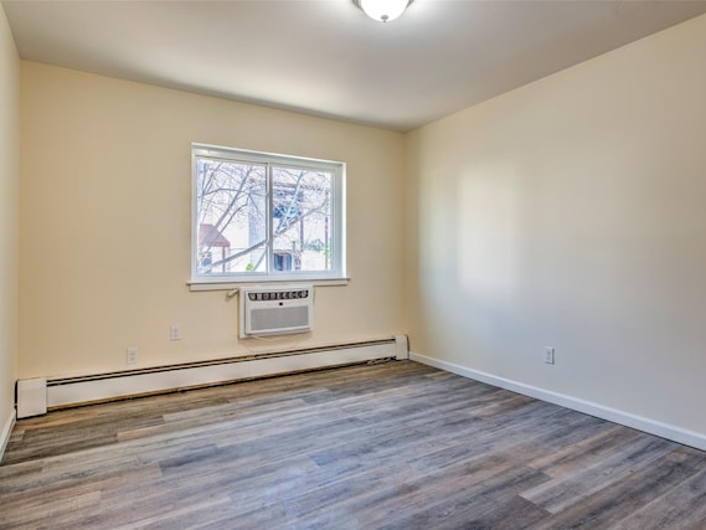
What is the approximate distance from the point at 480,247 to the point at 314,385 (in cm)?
182

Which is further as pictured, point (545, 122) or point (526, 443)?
point (545, 122)

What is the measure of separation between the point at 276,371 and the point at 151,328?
1.09 metres

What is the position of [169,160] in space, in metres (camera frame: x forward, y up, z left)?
(3.41, 0.81, 1.43)

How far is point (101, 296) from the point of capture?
10.4 feet

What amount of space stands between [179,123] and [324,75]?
4.05ft

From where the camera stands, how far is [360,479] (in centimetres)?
205

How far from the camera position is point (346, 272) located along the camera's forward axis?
428cm

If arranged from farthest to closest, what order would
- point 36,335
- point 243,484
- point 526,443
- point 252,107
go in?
point 252,107
point 36,335
point 526,443
point 243,484

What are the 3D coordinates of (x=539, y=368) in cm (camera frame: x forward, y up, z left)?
(323, -77, -139)

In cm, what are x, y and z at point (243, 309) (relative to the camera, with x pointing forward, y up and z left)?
(368, -38, 92)

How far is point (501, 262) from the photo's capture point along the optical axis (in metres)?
3.52

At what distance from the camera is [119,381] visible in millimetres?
3189

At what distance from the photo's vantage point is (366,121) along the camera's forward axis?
13.7 feet

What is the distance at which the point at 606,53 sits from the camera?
2.76 metres

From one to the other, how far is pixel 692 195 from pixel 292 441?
103 inches

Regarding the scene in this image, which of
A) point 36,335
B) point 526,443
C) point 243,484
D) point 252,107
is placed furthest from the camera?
point 252,107

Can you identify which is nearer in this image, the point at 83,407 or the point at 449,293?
the point at 83,407

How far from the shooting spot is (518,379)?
338cm

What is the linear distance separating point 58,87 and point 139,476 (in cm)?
262

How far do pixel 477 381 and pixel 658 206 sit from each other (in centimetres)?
190

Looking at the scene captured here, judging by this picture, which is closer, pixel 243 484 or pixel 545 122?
pixel 243 484

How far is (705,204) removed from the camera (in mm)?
2341
